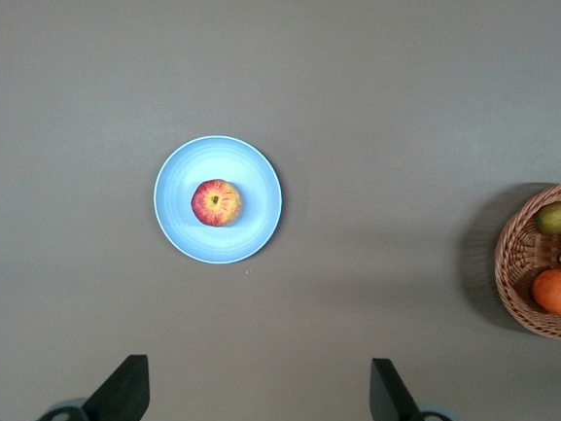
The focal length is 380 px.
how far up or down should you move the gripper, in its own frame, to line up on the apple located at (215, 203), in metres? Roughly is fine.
Up by 0.08 m.
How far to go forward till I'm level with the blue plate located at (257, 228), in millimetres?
442 mm.
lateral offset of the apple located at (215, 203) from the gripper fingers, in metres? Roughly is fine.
Left by 0.09 m.
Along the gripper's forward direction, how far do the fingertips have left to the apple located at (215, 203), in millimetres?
392 mm.
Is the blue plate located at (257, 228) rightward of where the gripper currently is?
No.
